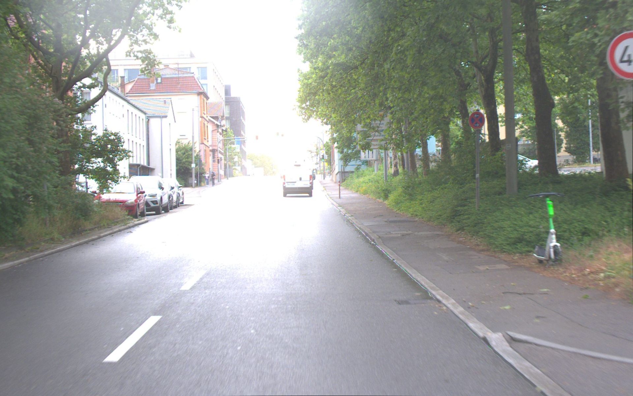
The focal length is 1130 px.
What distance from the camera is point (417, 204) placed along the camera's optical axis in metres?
40.1

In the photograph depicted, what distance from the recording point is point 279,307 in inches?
526

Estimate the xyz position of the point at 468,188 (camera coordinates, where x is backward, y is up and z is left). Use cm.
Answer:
(-3428, 15, -467)

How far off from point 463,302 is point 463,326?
1835mm

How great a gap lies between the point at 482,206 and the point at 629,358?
17.8 m

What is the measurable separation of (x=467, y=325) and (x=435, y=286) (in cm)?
390

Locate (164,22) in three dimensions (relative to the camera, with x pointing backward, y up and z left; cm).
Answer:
(-4146, 626, 552)

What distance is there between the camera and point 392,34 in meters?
30.7

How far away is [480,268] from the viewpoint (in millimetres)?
18104

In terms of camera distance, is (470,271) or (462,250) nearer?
(470,271)

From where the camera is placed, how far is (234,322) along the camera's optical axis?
11960 mm

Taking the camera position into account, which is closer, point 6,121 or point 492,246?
point 6,121

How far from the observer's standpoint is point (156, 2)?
38.7 metres

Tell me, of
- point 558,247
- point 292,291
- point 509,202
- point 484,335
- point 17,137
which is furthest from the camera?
point 509,202

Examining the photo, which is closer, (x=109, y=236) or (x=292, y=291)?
(x=292, y=291)

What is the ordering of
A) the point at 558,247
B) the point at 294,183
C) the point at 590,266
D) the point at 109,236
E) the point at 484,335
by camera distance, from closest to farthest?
the point at 484,335
the point at 590,266
the point at 558,247
the point at 109,236
the point at 294,183

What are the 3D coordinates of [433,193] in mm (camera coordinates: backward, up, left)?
(-38404, 10, -4040)

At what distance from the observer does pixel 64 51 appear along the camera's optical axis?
3301cm

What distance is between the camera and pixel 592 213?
2012 centimetres

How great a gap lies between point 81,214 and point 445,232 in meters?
8.77

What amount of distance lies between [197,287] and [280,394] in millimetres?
7584

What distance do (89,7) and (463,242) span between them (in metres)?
15.2

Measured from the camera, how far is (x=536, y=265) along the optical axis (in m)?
18.0
